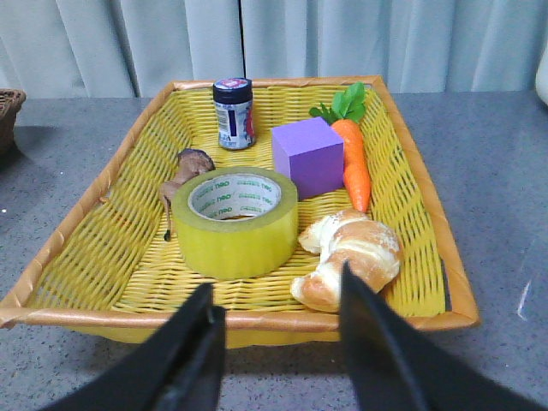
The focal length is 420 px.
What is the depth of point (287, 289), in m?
0.342
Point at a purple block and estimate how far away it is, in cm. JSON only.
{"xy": [308, 156], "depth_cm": 42.0}
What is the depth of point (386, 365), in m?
0.076
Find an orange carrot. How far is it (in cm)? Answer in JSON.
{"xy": [351, 159], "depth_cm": 45.1}
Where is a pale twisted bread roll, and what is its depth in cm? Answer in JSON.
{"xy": [350, 258], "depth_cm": 29.8}
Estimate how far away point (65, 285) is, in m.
0.301
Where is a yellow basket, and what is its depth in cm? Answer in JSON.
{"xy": [95, 232], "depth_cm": 35.1}
